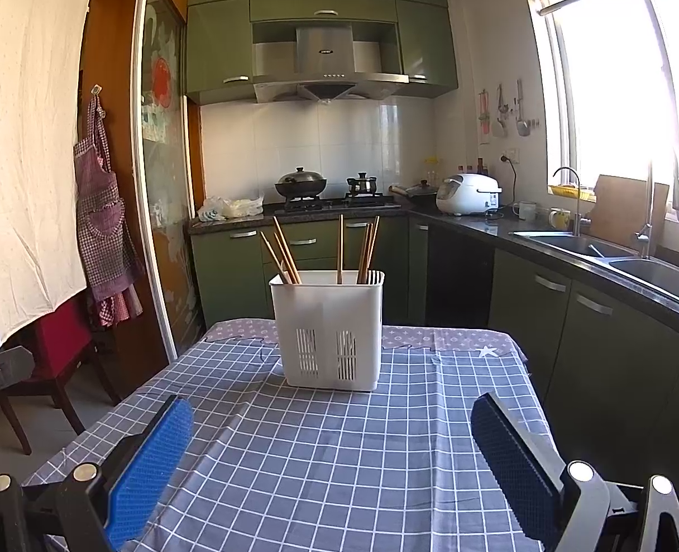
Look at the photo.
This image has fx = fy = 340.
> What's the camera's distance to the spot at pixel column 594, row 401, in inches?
26.4 in
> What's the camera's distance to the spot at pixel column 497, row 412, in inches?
3.5 in
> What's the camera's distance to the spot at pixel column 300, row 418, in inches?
15.9 in
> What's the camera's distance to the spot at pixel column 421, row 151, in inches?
96.1 in
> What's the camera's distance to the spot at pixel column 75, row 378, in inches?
64.3 in
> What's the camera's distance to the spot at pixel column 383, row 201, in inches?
85.6 in
